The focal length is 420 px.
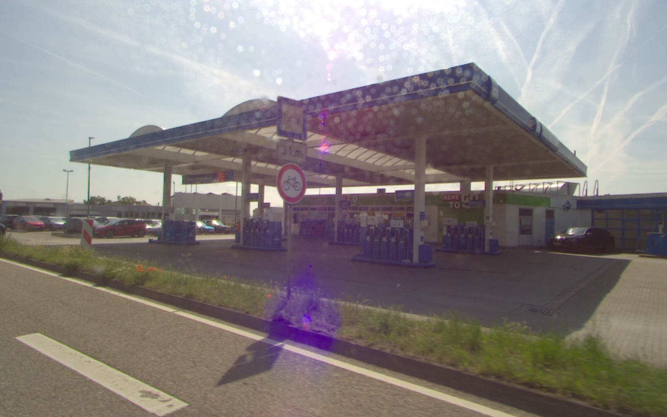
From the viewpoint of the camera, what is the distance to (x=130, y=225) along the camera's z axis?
35564 mm

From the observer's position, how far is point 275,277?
39.9 ft

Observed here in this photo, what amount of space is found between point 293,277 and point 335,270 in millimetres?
2503

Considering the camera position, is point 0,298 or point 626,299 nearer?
point 0,298

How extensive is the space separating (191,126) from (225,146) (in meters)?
2.33

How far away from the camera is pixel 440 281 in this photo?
1286 centimetres

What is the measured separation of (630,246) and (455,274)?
901 inches

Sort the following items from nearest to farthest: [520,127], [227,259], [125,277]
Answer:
[125,277] < [520,127] < [227,259]

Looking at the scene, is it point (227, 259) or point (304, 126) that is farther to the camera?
point (227, 259)

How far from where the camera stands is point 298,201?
650 cm

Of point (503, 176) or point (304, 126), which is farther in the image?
point (503, 176)

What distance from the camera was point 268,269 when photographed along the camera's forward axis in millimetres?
13995

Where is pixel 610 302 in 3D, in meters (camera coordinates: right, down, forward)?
(6.51, 2.13, 10.32)

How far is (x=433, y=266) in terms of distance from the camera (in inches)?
662

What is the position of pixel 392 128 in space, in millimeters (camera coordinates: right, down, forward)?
(2185, -2898, 16016)

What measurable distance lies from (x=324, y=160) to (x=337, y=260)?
7.31 meters

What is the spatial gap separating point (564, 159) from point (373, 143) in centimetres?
1009

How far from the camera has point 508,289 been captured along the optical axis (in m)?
11.6

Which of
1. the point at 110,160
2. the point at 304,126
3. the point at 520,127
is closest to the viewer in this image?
the point at 304,126

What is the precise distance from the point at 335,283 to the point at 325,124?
21.1ft

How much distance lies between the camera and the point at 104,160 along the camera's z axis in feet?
88.5

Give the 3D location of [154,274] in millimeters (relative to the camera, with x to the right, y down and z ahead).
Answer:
(-3389, 1209, 7838)

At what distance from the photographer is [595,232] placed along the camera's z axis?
96.0 feet
